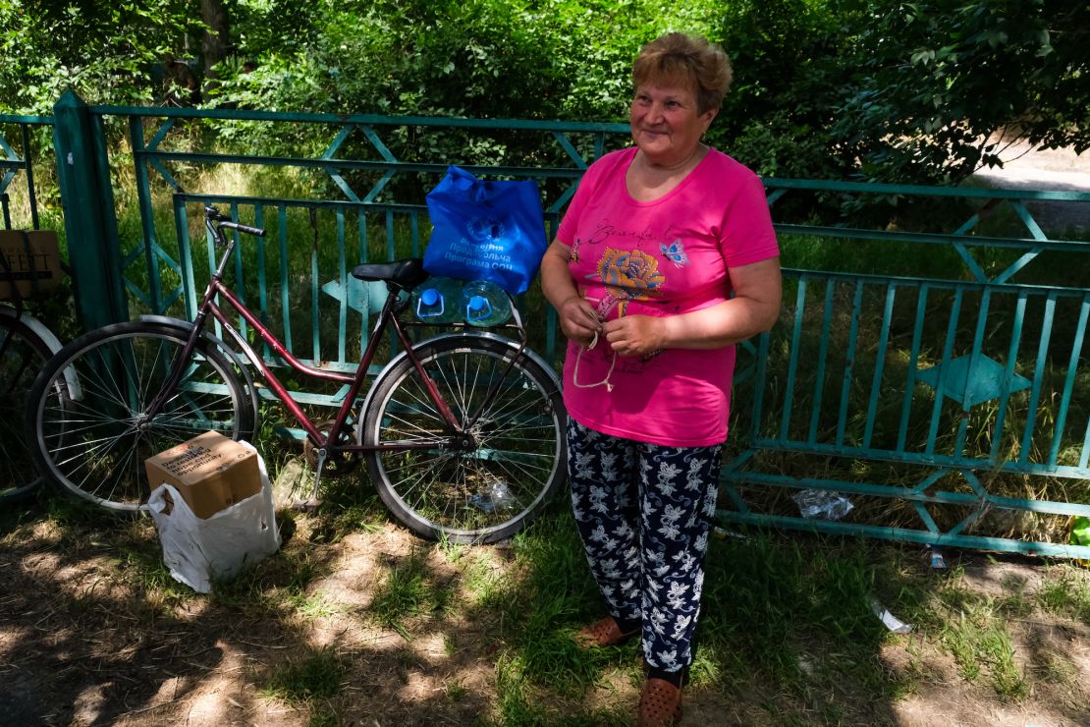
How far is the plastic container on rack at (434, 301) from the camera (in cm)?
358.2
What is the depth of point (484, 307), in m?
3.520
